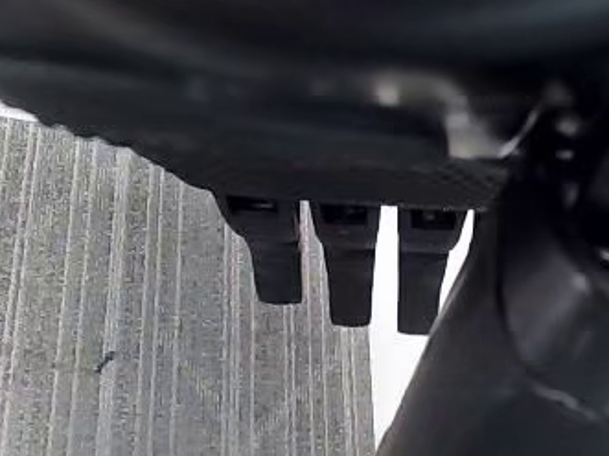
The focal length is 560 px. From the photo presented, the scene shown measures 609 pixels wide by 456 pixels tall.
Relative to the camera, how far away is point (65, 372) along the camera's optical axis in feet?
1.979

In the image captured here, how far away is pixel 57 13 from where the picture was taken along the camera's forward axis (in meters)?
0.055

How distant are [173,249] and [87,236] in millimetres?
83

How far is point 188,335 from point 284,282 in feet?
1.689

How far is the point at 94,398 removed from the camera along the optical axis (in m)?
0.597

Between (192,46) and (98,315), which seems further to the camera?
(98,315)

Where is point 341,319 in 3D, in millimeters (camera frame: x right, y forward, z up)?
(10, 166, -27)

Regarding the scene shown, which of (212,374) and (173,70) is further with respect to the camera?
(212,374)

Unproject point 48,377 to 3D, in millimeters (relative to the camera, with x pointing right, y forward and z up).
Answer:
(-244, 600, -150)

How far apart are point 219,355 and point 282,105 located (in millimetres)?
602

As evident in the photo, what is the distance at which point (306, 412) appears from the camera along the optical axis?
621 millimetres

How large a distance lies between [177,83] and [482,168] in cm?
3.2

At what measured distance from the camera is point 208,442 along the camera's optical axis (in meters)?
0.593

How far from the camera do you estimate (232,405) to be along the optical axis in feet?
2.009

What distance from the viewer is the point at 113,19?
2.14 inches

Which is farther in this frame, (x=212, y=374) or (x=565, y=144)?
(x=212, y=374)

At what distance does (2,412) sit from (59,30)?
618mm

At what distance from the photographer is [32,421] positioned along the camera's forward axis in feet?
1.911

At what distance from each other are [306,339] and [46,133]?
0.356 meters

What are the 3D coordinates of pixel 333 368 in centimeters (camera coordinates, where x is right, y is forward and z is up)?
(3.2, 64.8, -16.4)

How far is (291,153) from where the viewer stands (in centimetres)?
6.5
